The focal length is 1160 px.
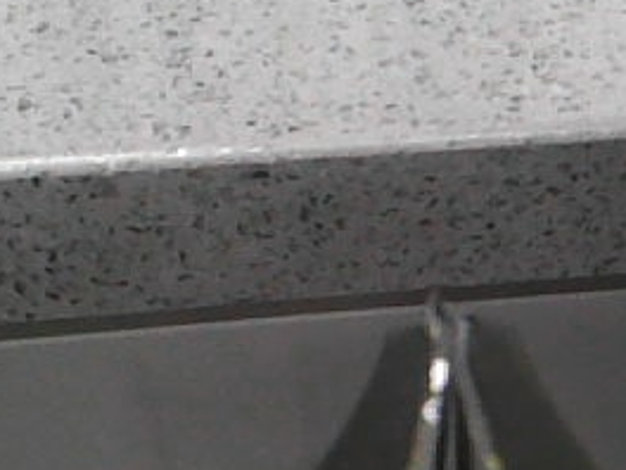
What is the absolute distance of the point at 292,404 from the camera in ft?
0.865

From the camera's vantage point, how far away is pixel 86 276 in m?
0.237

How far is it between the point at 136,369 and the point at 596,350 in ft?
0.323

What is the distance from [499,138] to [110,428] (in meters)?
0.110

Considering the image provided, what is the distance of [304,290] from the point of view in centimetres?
24.1

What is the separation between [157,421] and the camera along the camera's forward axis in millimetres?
266

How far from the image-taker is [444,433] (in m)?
0.096

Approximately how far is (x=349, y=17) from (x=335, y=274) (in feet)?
0.182

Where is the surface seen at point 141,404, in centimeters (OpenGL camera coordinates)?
(-3.6, -3.6, -26.3)

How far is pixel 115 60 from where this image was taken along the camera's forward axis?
0.241 metres

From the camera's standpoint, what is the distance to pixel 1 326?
24.6 cm

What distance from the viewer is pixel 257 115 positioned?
226 millimetres

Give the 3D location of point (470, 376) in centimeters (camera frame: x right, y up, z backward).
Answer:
(1.4, -1.2, -10.2)

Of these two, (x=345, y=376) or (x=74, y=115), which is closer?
(x=74, y=115)

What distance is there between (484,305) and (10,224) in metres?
0.095

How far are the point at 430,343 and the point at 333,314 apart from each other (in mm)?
136

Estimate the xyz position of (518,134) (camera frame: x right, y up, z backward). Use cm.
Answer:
(3.9, 1.9, -21.7)

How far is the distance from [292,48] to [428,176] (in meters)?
0.043

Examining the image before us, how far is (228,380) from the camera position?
0.258 m

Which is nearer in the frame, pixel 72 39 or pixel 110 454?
pixel 72 39
